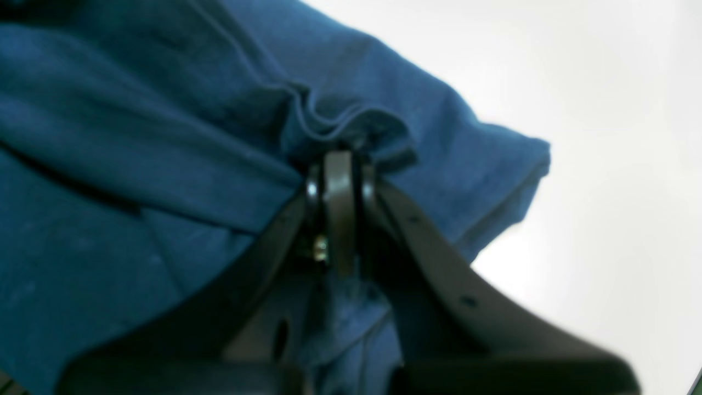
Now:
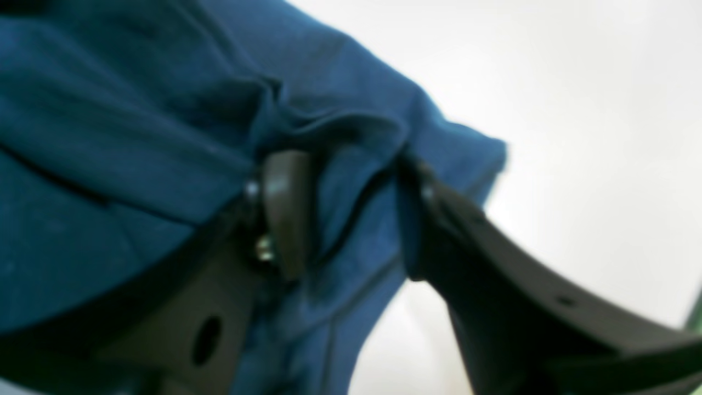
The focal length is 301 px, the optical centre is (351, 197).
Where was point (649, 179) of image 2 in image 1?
out of view
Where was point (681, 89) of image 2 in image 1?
out of view
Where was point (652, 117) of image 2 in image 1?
out of view
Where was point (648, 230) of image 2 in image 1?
out of view
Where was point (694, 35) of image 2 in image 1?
out of view
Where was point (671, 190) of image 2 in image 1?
out of view
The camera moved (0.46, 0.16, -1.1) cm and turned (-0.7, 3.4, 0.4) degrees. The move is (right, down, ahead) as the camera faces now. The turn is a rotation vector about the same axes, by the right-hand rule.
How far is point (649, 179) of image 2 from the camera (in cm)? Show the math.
Same point in image 1: out of view, so can't triangulate
Depth by eye: about 16.0 cm
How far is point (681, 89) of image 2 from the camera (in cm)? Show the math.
Same point in image 1: out of view, so can't triangulate
Depth by eye: about 15.3 cm
